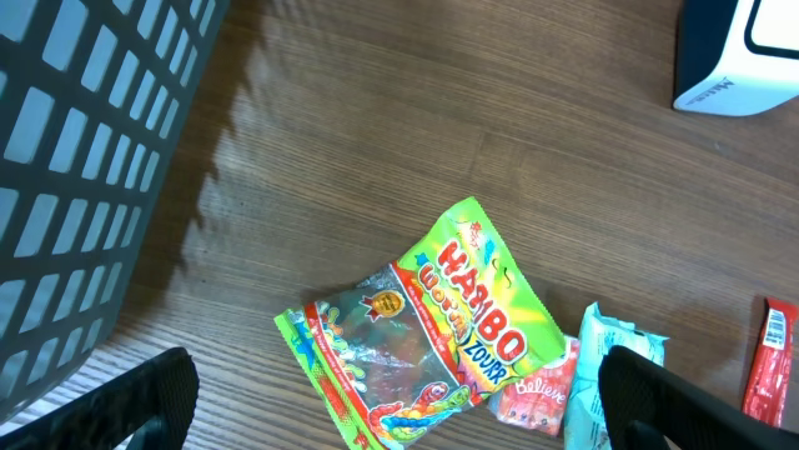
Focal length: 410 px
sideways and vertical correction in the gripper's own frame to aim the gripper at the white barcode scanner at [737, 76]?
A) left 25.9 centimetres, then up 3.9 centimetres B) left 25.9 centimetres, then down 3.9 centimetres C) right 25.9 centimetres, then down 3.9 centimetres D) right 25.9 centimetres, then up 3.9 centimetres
D)
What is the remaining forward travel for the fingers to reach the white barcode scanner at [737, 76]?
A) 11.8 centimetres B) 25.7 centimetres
B)
